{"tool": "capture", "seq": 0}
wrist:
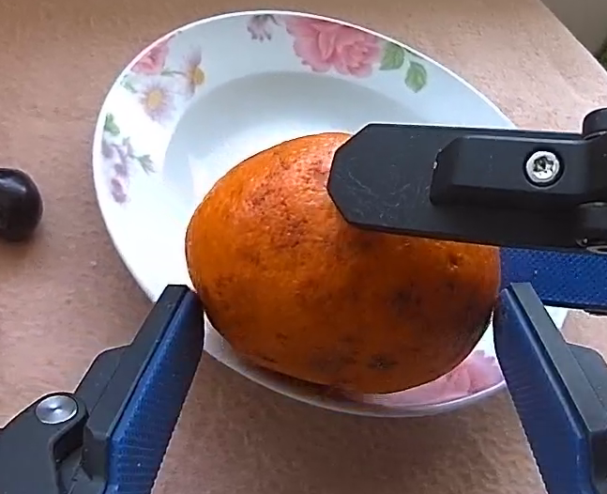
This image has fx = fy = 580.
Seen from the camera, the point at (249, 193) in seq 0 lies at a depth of 4.5 in.
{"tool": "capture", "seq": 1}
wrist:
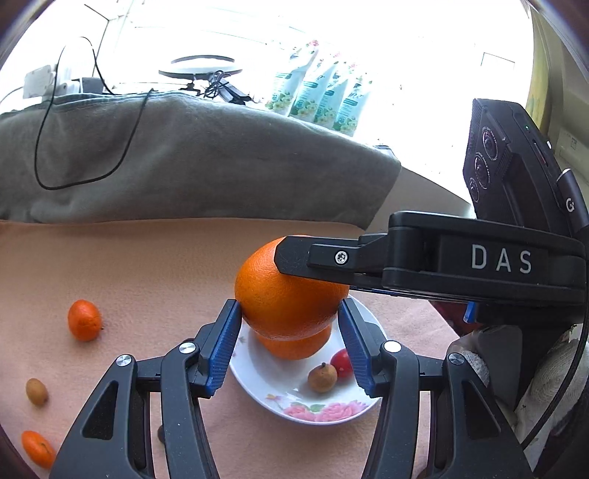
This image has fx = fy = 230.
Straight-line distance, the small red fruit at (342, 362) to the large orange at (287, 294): 5.4 in.
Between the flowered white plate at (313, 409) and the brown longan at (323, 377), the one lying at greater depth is the brown longan.
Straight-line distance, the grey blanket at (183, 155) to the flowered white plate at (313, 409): 12.3 in.
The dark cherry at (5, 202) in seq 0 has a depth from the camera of 6.4 in.
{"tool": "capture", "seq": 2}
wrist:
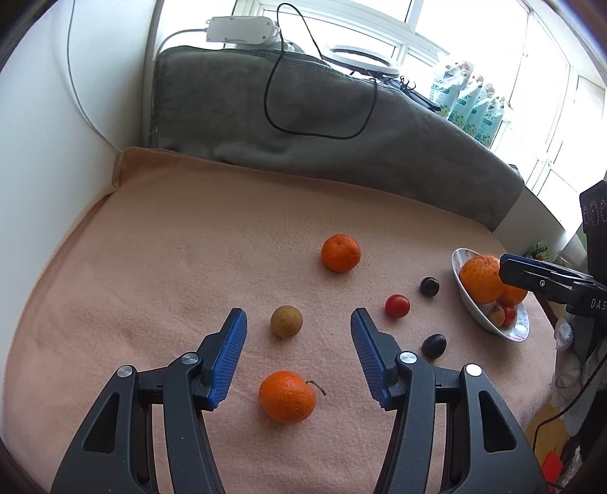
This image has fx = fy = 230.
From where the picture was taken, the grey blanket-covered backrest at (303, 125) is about 11.9 in away.
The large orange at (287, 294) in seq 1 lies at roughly 4.3 in from the camera.
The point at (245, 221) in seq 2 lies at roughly 10.5 in from the camera.
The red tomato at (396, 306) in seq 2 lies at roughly 8.2 in from the camera.
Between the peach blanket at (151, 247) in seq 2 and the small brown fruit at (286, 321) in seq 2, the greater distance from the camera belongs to the peach blanket.
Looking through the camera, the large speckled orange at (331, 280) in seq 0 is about 4.2 in away.
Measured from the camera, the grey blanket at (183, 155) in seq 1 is 9.9 in away.
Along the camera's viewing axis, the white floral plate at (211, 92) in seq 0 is 8.5 in out.
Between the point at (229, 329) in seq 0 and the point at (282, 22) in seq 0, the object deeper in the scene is the point at (282, 22) in seq 0.
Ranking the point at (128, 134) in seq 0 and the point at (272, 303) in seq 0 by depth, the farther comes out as the point at (128, 134) in seq 0.
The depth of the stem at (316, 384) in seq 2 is 5.5 in.
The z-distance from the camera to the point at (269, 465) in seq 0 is 6.3 in.
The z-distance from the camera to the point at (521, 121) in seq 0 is 11.9 in.
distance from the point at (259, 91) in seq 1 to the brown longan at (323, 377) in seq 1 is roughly 24.6 in
